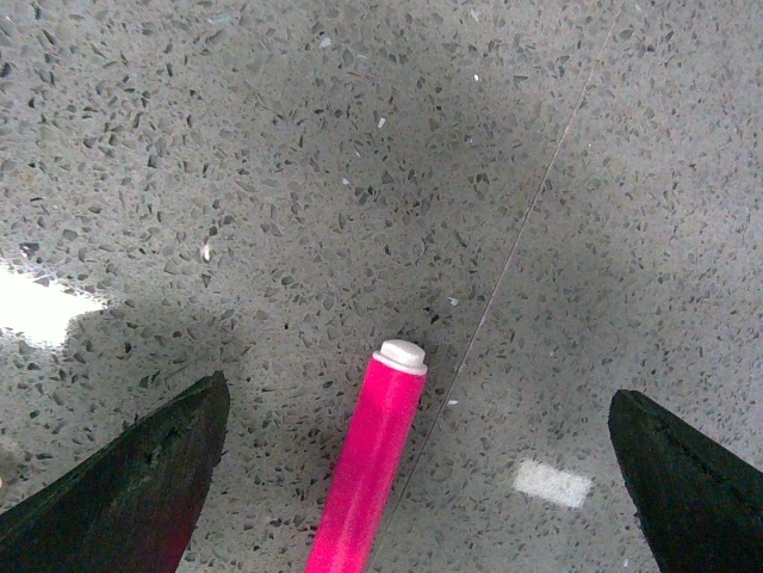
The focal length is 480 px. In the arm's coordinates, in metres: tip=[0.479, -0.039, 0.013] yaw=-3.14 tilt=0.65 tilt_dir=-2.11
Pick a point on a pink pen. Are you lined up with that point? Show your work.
Pink pen: at (396, 375)
Going straight down, the gripper lands at: (383, 382)
Gap right in the image ~ 0.003 m
Gap up in the image ~ 0.002 m
Image right, in the arm's axes = (cos(yaw), sin(yaw)) = (cos(-3.14), sin(-3.14)) = (-1.000, -0.002)
Image up, in the arm's axes = (-sin(yaw), cos(yaw)) = (0.002, -1.000)
Move = gap right * image right + gap up * image up = 0.003 * (-1.000, -0.002) + 0.002 * (0.002, -1.000) = (-0.003, -0.002) m
Target = tip + move = (0.479, -0.039) + (-0.003, -0.002) = (0.476, -0.041) m
Distance to move = sqrt((-0.003)**2 + (-0.002)**2) = 0.004 m
Lined up (within 0.02 m)? 0.004 < 0.02, so yes
